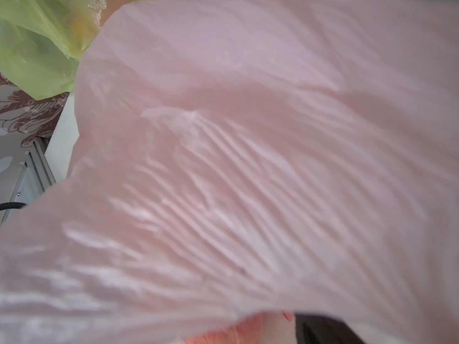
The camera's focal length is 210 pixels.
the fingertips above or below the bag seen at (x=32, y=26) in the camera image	below
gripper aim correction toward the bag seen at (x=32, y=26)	22 cm left; 12 cm up
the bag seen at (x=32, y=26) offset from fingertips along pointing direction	25 cm
